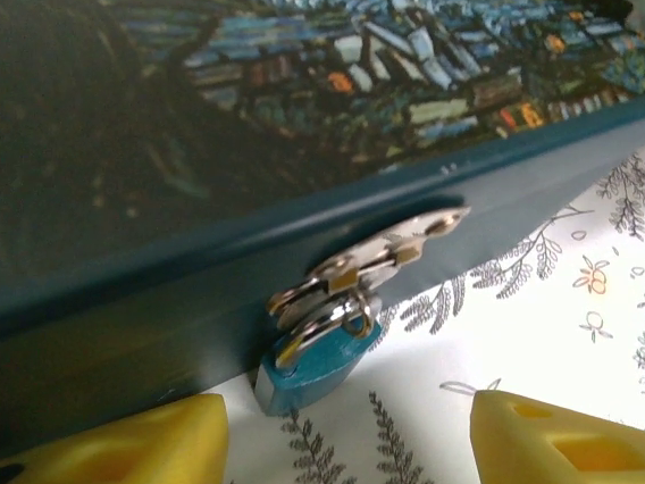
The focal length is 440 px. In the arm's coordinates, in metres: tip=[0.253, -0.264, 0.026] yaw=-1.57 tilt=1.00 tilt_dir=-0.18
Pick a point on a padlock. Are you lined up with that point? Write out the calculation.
Padlock: at (312, 368)
Going straight down, the gripper lands at: (336, 420)
Error right in the picture ≈ -0.010 m
Error up in the picture ≈ 0.007 m
Picture right, in the arm's axes = (cos(yaw), sin(yaw)) = (cos(-1.57), sin(-1.57)) = (0.001, -1.000)
Picture up, in the arm's axes = (-sin(yaw), cos(yaw)) = (1.000, 0.001)
Move = error right * picture right + error up * picture up = -0.010 * (0.001, -1.000) + 0.007 * (1.000, 0.001) = (0.007, 0.010) m
Goal = tip + move = (0.253, -0.264) + (0.007, 0.010) = (0.260, -0.254) m
Distance to move = sqrt(0.007^2 + 0.010^2) = 0.012 m
Lined up (within 0.02 m)? 0.012 < 0.02, so yes
